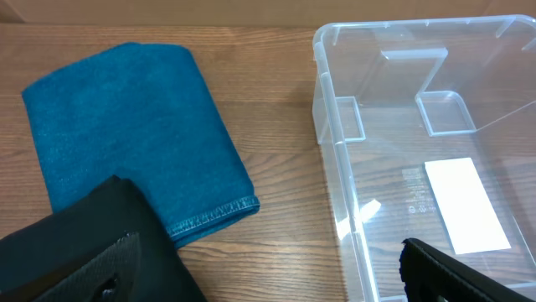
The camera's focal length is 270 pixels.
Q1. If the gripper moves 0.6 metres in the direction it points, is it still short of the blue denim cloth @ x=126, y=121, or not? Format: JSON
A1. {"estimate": false}

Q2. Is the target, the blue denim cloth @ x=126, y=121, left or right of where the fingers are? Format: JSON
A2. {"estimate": "left"}

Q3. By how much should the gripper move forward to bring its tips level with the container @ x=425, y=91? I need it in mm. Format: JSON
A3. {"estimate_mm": 346}

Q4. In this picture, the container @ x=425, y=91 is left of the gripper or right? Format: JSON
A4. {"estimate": "right"}

